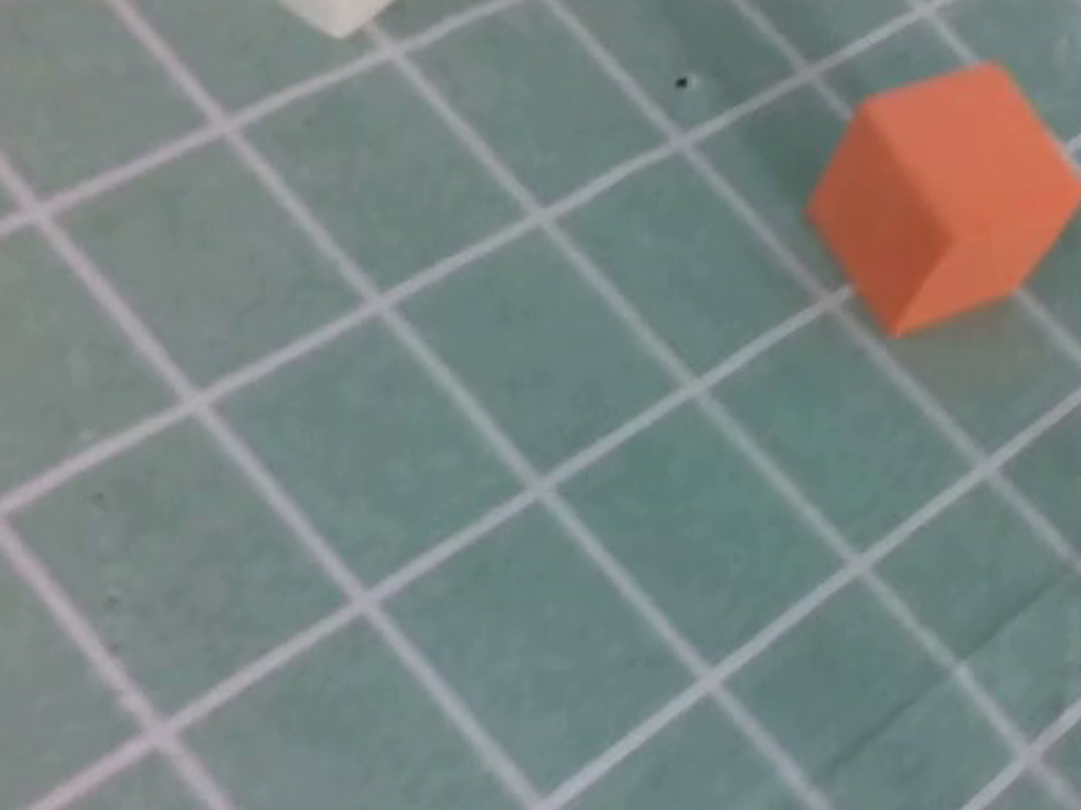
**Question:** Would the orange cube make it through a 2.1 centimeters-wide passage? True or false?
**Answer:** false

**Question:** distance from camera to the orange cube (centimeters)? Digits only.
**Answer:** 32.4

